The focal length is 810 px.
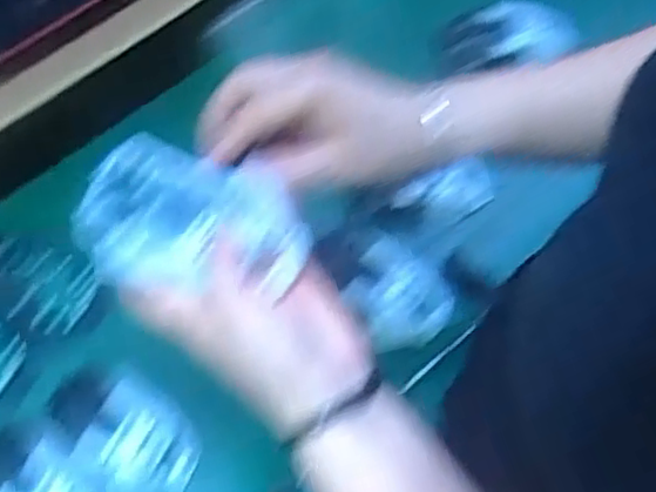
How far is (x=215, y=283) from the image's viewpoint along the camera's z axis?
414 millimetres

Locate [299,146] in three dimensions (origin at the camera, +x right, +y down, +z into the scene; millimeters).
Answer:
(-15, -52, 424)

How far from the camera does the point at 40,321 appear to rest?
0.616 metres

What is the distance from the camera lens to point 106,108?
2.212 ft

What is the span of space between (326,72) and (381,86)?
3.1cm

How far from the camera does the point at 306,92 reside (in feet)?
1.403

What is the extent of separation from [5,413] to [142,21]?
0.323m

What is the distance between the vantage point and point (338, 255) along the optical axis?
619mm

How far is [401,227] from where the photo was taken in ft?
2.122

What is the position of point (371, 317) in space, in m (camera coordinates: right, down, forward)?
(0.033, 0.055, 0.628)

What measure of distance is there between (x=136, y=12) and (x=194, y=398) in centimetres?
31.4

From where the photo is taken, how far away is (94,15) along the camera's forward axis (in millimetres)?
638

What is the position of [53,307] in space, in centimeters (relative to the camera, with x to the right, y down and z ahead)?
(-21.6, 4.8, 62.3)

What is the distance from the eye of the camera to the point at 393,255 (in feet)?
2.112

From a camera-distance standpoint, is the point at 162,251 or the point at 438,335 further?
the point at 438,335

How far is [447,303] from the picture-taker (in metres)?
0.641

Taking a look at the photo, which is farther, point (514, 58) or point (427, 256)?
point (514, 58)

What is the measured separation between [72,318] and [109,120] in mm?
183

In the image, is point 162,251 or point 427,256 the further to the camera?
point 427,256

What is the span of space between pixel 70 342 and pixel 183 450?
0.127m

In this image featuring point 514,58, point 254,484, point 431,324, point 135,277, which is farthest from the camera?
point 514,58

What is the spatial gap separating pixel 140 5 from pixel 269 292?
354 mm

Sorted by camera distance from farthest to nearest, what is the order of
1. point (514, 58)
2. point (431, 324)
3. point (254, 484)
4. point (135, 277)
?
point (514, 58) → point (431, 324) → point (254, 484) → point (135, 277)
